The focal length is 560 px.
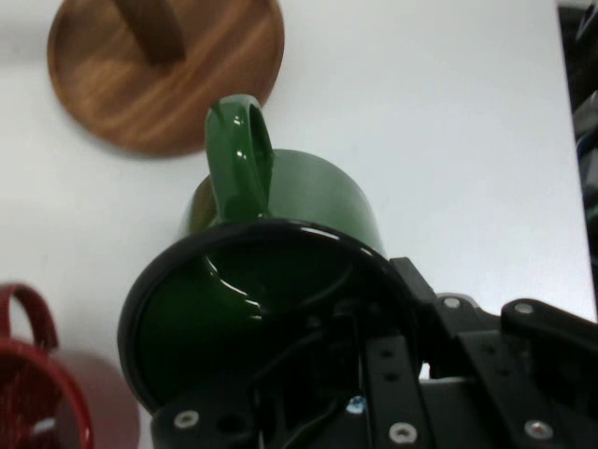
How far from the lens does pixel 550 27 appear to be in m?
0.370

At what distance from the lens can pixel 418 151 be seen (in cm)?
35.1

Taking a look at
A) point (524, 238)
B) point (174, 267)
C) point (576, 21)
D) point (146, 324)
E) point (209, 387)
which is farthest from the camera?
point (576, 21)

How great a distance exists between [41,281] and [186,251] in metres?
0.219

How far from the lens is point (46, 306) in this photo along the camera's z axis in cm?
31.3

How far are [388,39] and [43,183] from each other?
0.234 m

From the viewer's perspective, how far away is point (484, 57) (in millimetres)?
365

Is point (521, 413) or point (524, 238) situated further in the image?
point (524, 238)

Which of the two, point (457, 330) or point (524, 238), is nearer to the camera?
point (457, 330)

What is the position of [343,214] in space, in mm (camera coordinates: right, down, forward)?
(13, -3, 172)

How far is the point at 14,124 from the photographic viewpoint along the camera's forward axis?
35.3cm

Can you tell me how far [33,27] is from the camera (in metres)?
0.368

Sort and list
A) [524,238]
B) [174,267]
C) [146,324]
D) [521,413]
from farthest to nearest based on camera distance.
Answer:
[524,238]
[146,324]
[174,267]
[521,413]

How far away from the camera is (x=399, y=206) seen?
1.127 ft

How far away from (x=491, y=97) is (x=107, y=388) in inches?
11.17

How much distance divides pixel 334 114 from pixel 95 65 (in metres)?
0.153

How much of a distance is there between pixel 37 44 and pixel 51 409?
0.226m

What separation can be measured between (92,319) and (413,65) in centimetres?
25.0

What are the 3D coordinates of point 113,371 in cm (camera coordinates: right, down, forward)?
(-10.4, 8.3, 31.9)

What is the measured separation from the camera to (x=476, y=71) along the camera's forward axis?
36.3 centimetres

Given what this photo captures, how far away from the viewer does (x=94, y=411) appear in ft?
0.858

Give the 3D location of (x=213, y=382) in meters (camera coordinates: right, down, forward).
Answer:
(-0.019, 0.034, 0.123)

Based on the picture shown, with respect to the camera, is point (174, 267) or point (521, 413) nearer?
point (521, 413)
